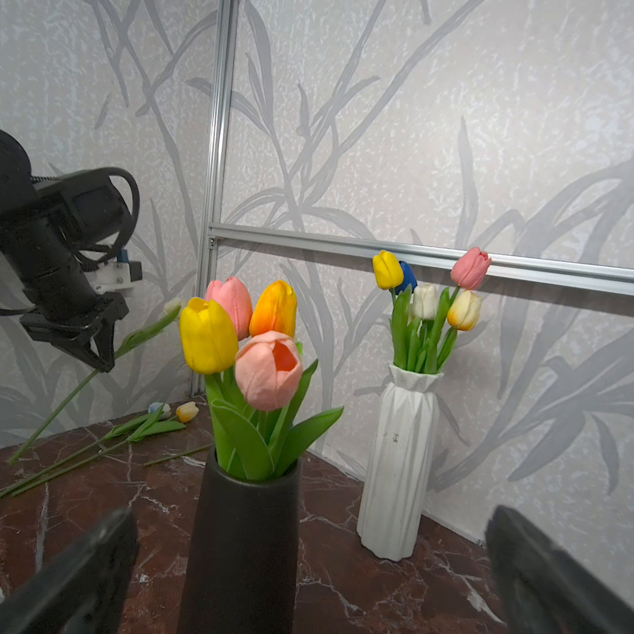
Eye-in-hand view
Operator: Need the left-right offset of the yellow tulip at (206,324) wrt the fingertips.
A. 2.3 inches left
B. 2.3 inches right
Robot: A
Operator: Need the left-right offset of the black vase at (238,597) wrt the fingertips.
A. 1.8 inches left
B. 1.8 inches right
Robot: A
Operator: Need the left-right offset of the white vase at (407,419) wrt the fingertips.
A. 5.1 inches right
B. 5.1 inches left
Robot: A
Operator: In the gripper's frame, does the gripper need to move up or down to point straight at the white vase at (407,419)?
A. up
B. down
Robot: B
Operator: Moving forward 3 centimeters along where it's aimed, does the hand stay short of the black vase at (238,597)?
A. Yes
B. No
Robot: A
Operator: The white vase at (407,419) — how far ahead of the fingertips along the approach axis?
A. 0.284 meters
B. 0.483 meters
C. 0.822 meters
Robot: A
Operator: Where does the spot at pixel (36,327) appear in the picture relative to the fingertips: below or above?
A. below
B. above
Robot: B
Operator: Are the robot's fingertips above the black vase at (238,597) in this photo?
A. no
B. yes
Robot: B
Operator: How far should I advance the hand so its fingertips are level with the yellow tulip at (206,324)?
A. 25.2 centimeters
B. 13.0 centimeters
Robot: B
